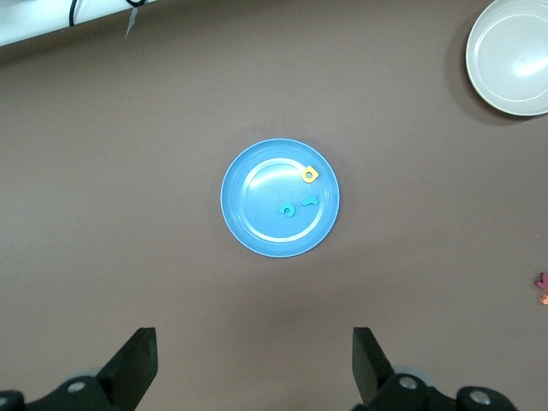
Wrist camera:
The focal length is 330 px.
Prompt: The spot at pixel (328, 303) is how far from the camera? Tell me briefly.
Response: About 57.8 cm.

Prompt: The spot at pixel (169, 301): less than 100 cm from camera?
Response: Yes

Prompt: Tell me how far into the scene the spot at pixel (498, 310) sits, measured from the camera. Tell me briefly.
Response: It's about 56.6 cm away.

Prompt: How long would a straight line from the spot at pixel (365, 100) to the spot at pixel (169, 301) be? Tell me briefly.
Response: It's about 48.9 cm.

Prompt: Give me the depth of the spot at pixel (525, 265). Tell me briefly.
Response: Close to 56.1 cm.

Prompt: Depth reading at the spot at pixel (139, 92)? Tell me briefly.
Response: Approximately 57.6 cm.

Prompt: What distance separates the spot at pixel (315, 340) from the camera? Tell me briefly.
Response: Approximately 58.2 cm.

